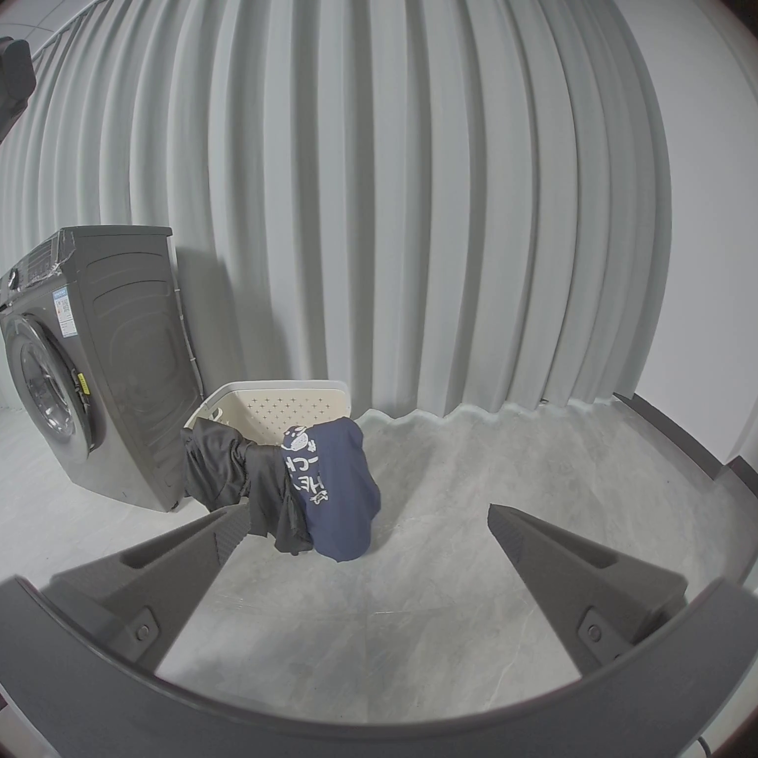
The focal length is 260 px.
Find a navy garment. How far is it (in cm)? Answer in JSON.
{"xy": [323, 456], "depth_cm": 46.1}
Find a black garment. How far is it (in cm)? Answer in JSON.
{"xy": [228, 470], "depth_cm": 47.3}
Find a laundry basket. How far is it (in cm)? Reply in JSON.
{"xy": [261, 411], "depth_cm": 73.8}
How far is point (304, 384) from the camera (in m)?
0.709
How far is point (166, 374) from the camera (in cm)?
67.9
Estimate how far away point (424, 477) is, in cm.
81.5
